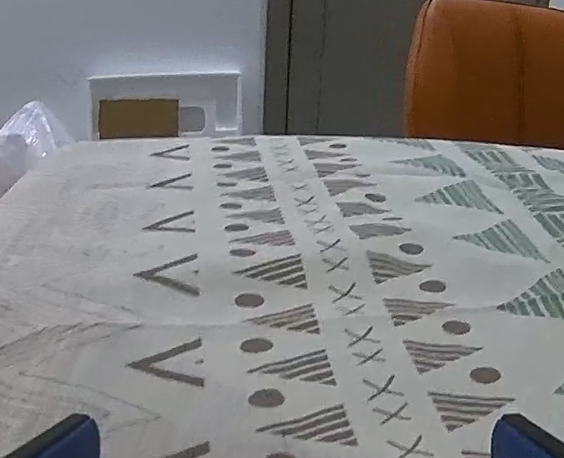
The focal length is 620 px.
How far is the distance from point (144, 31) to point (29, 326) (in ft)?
5.037

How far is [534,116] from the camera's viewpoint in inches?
37.48

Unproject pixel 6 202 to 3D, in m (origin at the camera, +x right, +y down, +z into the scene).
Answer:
(-0.245, -0.026, 0.514)

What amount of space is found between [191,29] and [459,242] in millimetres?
1467

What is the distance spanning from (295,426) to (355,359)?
6.6cm

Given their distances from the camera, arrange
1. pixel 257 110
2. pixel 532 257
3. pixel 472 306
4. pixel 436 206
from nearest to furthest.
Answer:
pixel 472 306
pixel 532 257
pixel 436 206
pixel 257 110

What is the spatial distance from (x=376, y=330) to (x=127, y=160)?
347 millimetres

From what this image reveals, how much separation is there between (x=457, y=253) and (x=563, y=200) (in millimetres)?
173

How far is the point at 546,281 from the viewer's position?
0.410 meters

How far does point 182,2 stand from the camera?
169.9cm

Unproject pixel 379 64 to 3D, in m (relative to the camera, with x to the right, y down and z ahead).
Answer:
(0.291, -0.500, 1.818)

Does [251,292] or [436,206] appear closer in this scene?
[251,292]

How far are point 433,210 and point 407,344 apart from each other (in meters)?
0.190

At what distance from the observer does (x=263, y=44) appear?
176.9 cm

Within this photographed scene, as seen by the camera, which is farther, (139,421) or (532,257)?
(532,257)

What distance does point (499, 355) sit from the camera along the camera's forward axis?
343 mm

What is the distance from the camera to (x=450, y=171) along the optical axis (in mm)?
590

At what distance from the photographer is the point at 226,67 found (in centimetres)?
179.2

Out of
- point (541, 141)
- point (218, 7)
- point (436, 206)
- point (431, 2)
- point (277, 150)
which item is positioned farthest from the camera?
point (218, 7)

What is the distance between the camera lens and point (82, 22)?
5.558ft

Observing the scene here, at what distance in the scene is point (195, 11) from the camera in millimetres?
1715

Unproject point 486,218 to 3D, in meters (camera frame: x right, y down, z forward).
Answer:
(0.171, -0.010, 0.503)

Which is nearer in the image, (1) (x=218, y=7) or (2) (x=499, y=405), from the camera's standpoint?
(2) (x=499, y=405)
